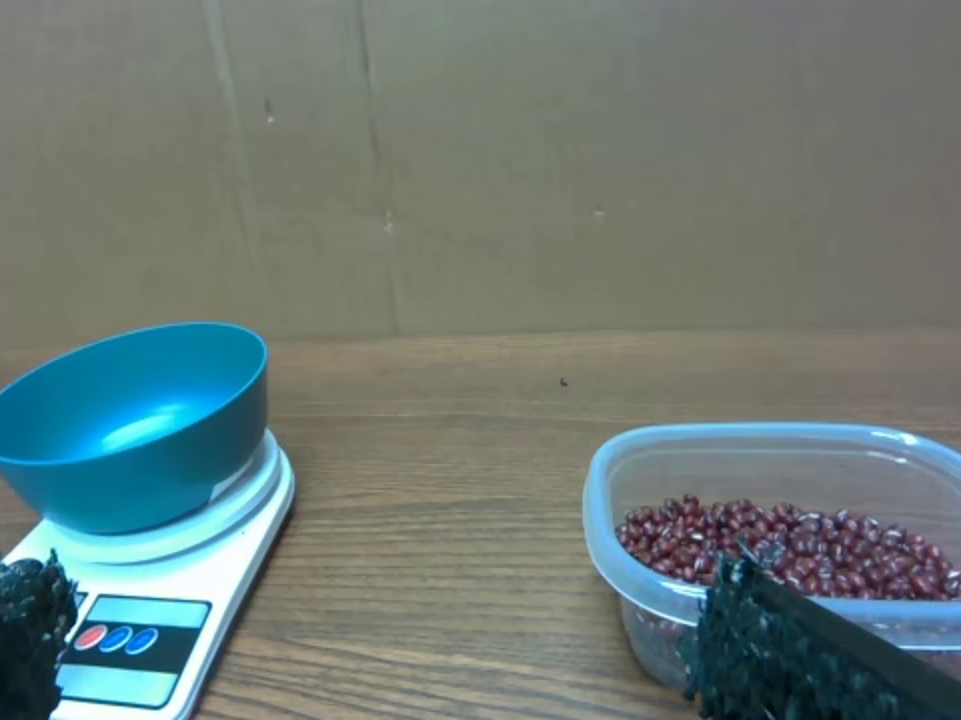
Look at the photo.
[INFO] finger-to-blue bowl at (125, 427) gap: 0.397 m
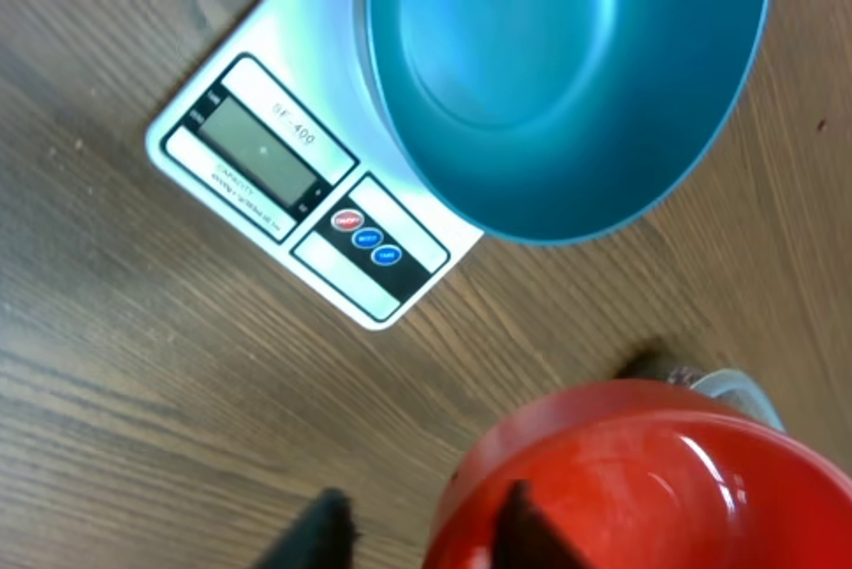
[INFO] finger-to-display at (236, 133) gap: 0.204 m
